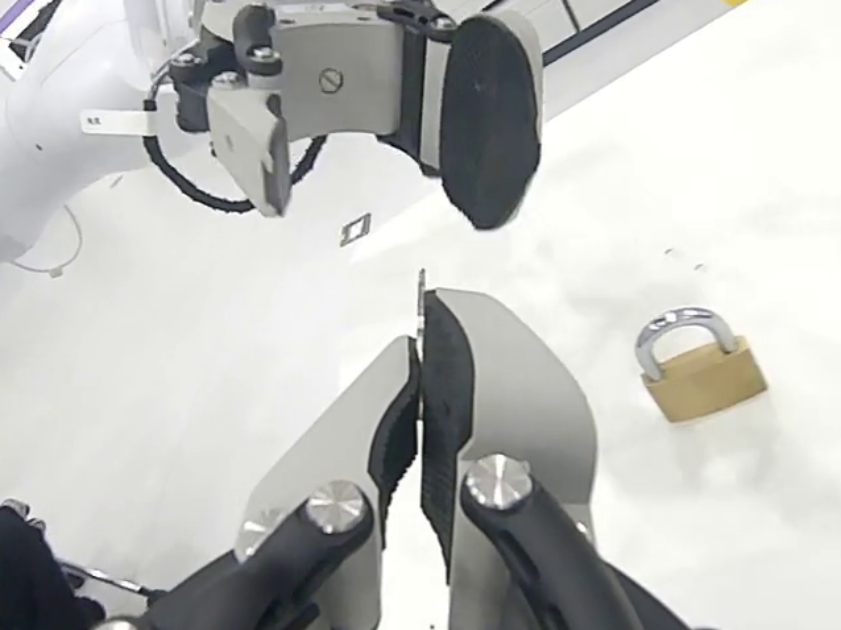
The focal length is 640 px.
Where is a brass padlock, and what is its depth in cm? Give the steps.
Pixel: (701, 381)
Edge pixels: (646, 386), (743, 338)
Size in the image = sqrt((743 - 646)**2 + (386 - 338)**2) = 108 px
True size ~ 4.3 cm
Depth = focal length * true size / size in the image = 640 * 4.3 / 108 = 25.5 cm
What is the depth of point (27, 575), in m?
1.230
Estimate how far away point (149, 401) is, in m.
2.553
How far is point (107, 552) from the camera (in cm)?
203.3
